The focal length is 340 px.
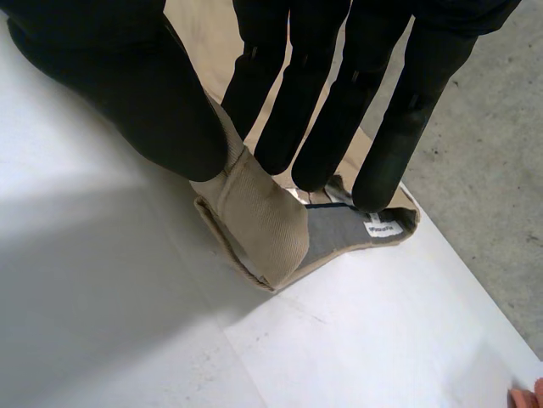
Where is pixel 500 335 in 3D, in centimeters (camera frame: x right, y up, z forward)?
(33.2, -19.2, 47.4)

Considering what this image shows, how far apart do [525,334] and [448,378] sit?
39.6cm

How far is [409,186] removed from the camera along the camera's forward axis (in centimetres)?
61.9

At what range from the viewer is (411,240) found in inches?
17.75

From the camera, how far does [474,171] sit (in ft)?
1.836

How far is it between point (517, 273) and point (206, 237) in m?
0.583

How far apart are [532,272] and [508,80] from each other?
31.0 centimetres

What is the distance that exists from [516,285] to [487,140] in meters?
0.245

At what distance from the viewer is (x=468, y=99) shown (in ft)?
1.802

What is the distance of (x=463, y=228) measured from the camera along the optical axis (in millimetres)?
581

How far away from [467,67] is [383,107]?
14.4 centimetres

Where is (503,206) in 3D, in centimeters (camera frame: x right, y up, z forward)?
(38.7, -1.0, 54.6)

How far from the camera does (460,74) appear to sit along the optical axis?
55.0cm

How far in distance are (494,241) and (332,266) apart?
44.6cm

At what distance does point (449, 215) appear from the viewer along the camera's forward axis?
1.937 ft

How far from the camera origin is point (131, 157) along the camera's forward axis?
18.8 centimetres

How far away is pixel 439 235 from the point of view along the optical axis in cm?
58.5

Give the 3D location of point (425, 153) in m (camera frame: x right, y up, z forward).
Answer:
(0.281, 0.085, 0.596)
